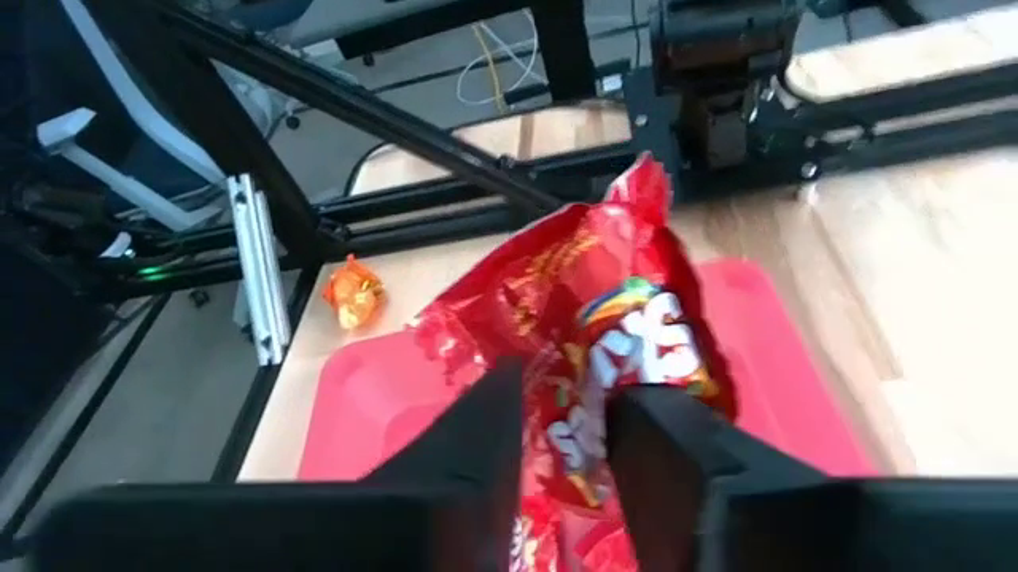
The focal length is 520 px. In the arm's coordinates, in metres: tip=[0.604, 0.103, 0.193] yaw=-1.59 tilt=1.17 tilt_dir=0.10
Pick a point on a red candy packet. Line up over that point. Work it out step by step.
Red candy packet: pixel (613, 342)
Going straight down, the gripper lands at: (569, 373)
Offset right in the image ≈ 0.010 m
Offset up in the image ≈ -0.004 m
Image right, in the arm's axes = (cos(yaw), sin(yaw)) = (cos(-1.59), sin(-1.59)) = (-0.019, -1.000)
Image up, in the arm's axes = (-sin(yaw), cos(yaw)) = (1.000, -0.019)
Move = offset right * image right + offset up * image up = 0.010 * (-0.019, -1.000) + (-0.004) * (1.000, -0.019) = (-0.004, -0.010) m
Target = tip + move = (0.604, 0.103) + (-0.004, -0.010) = (0.600, 0.093) m
Length of the move = sqrt((-0.004)^2 + (-0.010)^2) = 0.011 m
Lined up already (within 0.02 m)? 0.011 < 0.02, so yes
